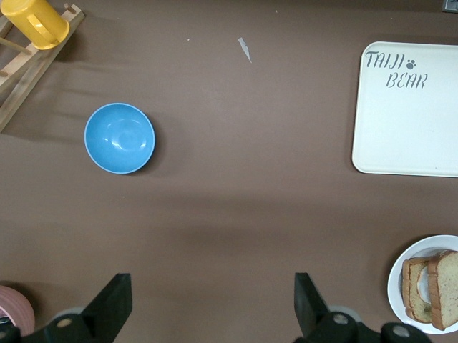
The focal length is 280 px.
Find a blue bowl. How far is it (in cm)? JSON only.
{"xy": [119, 138], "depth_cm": 56.3}
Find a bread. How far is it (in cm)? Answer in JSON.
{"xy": [417, 307], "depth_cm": 57.6}
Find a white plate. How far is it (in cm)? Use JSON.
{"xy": [406, 121], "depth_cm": 56.8}
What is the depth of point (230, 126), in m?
0.573
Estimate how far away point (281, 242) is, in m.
0.601
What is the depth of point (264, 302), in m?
0.616
